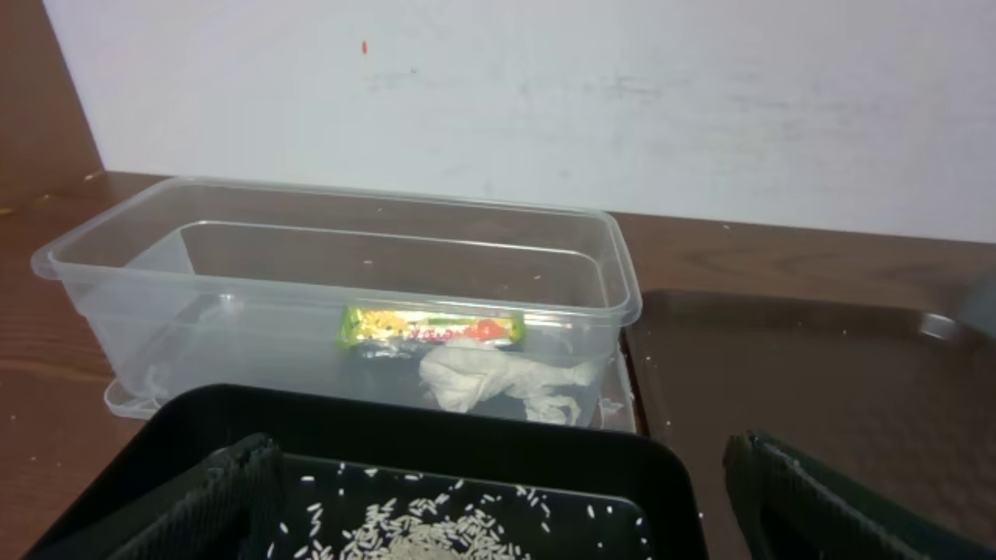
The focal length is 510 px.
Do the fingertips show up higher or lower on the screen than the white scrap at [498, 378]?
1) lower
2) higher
1)

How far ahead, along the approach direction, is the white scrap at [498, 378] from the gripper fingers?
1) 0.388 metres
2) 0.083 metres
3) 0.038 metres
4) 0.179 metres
4)

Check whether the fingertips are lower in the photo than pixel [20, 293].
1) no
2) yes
2)

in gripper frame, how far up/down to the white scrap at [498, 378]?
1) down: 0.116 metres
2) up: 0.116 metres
1)

